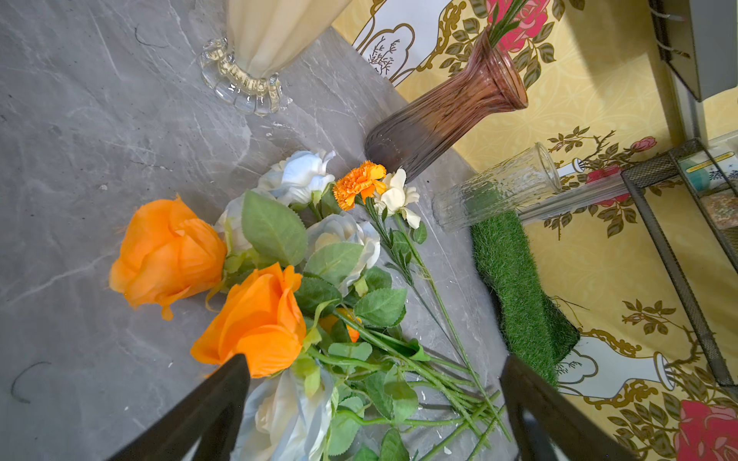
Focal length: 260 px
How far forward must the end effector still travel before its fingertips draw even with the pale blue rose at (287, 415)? approx. 3cm
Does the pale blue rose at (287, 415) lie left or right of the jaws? left
